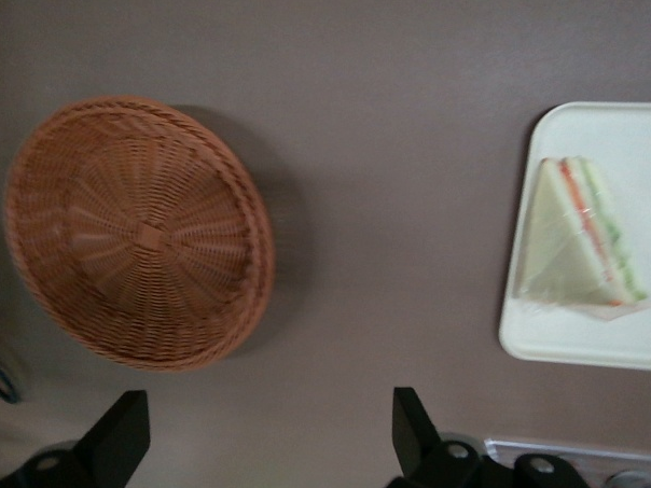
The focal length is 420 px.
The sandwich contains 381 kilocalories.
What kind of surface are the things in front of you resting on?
A plain, greyish-brown flat surface

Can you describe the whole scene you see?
A round, brown woven basket sits empty on the left of a plain greyish-brown surface, and a white tray with a wrapped triangular sandwich on it is on the right. Two black gripper fingers show along the bottom edge, with part of a clear object near the lower right corner.

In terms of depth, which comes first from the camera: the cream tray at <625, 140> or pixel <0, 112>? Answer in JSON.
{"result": "cream tray at <625, 140>"}

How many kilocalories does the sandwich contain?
The sandwich contains 381 kilocalories.

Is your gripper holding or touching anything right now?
No, my gripper's black fingers are apart with nothing held between them.

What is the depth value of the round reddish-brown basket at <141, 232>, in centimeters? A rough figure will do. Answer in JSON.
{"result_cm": 47}

